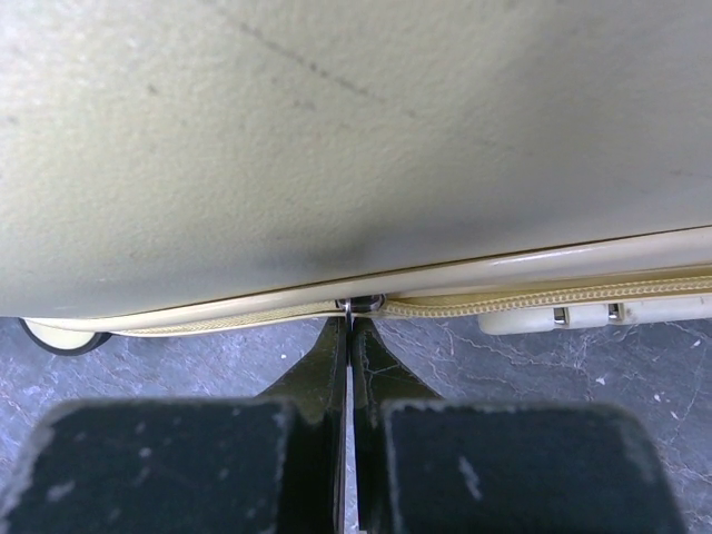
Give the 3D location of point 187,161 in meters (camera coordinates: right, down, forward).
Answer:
(-0.025, -0.016, 0.065)

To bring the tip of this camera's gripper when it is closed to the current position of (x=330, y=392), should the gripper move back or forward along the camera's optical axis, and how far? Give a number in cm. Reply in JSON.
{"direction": "back", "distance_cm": 6.9}

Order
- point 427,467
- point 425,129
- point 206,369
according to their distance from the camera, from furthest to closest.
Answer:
point 206,369
point 425,129
point 427,467

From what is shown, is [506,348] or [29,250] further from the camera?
[506,348]

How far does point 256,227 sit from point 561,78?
0.186 ft

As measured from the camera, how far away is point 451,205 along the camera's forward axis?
0.082 metres

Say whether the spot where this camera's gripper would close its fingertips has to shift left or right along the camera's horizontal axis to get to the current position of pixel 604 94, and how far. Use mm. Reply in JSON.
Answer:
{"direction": "right", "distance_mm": 35}

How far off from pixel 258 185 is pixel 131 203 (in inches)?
0.86

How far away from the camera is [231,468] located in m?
0.031

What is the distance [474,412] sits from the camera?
33 mm

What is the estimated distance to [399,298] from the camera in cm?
13.5

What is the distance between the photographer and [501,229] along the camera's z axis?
9.2 centimetres

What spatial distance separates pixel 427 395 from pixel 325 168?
4.3 centimetres

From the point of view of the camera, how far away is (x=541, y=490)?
0.097ft

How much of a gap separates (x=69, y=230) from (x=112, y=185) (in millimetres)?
19

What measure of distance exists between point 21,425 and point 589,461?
13.27 inches

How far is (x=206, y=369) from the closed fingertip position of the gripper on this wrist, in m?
0.139

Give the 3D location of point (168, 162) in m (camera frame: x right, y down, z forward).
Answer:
(-0.028, -0.016, 0.065)

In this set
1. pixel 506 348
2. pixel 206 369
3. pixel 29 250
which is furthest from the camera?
pixel 206 369

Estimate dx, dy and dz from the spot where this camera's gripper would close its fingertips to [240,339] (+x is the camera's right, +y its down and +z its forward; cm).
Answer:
(-6.4, 2.4, 10.0)

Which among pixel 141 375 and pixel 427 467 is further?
pixel 141 375

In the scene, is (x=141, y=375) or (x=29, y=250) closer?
(x=29, y=250)

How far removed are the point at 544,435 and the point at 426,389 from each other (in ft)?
0.176

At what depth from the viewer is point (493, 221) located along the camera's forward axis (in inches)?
3.48

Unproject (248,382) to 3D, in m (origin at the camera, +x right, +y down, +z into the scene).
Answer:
(-0.061, 0.065, 0.246)

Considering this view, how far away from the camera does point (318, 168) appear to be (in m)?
0.069

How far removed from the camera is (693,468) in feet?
0.674
